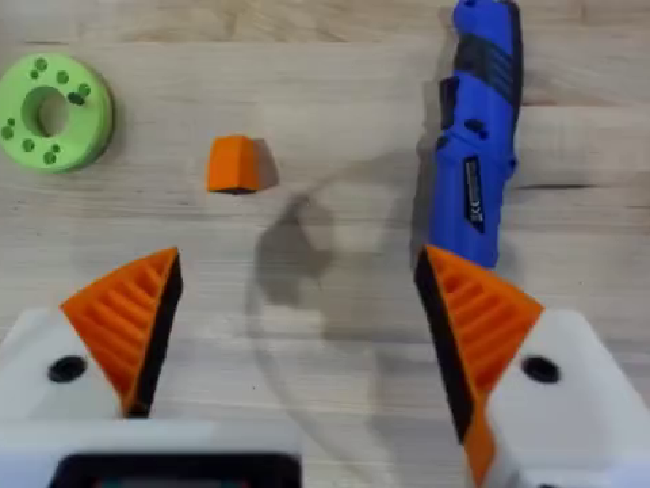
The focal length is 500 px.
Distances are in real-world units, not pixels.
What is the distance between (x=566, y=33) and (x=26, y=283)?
1.486 feet

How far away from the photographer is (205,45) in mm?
368

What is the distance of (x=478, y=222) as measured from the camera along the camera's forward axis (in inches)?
13.06

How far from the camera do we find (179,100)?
37.1 centimetres

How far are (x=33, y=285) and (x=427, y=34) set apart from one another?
362 millimetres

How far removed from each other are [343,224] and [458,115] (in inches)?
4.36

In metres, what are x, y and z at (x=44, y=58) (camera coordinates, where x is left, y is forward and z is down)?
(0.207, 0.350, -0.137)

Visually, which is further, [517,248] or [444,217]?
[517,248]

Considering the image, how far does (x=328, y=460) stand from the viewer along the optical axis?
39.2cm

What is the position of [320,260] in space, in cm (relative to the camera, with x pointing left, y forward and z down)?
(0.4, 37.9, 1.3)

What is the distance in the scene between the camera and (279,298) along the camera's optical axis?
382 mm

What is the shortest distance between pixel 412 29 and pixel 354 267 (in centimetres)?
18.1

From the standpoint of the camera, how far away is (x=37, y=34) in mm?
369

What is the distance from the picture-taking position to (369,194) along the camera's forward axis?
375 mm

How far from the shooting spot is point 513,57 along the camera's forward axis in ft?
1.09

